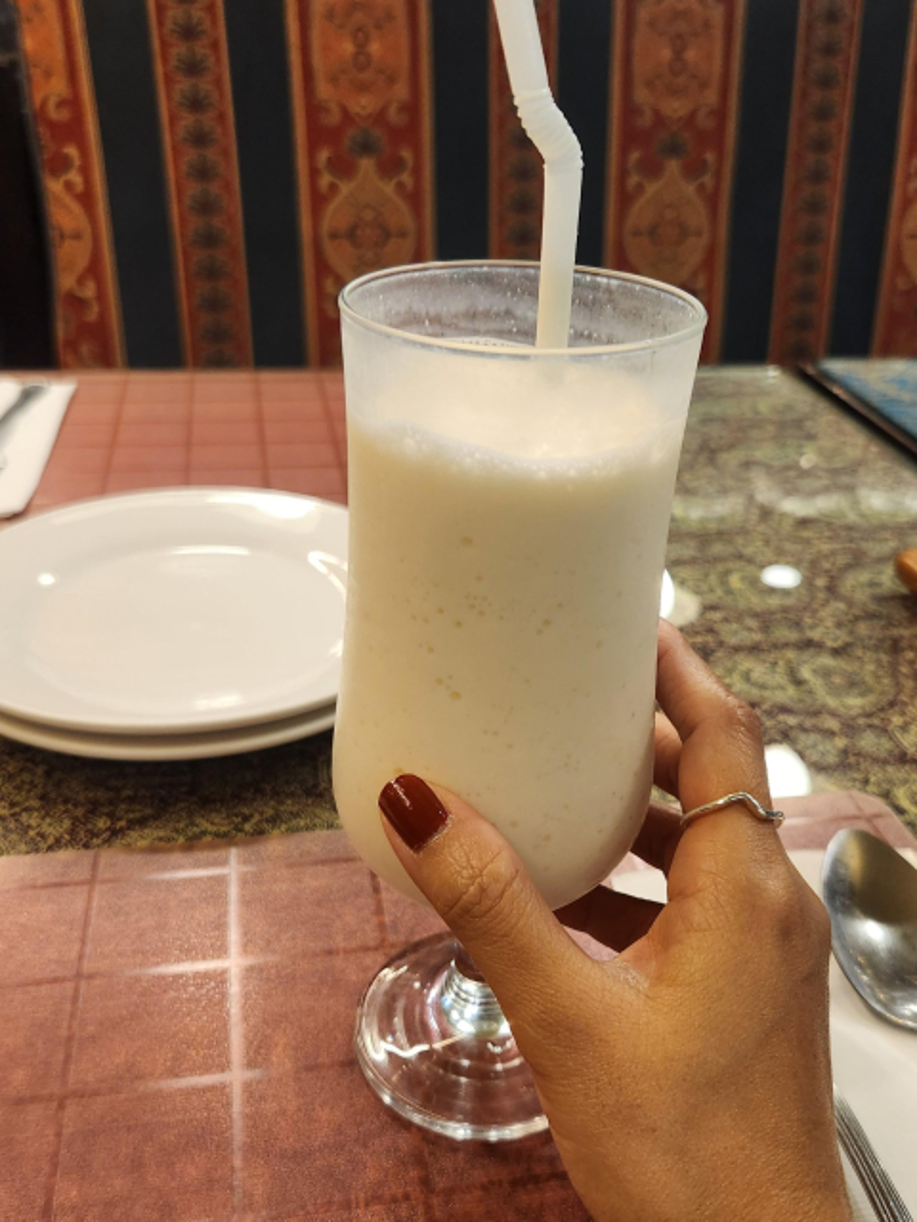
**Question:** How much length does the tall glass at x=503, y=613 have? A rough figure will do. Reply in plain English.
**Answer:** It measures roughly 0.17 metres.

**Question:** How much length does the ring at x=730, y=800 have? A rough figure will do. Reply in plain English.
**Answer:** It measures roughly 0.02 metres.

**Question:** What is the distance between the camera and the ring at x=730, y=800? A rough figure will do. Reply in plain English.
**Answer:** I'd say 0.33 metres.

**Question:** Please tell me the depth of the tall glass at x=503, y=613 as seen from the camera. A rough figure will do. Reply in plain English.
**Answer:** About 0.32 metres.

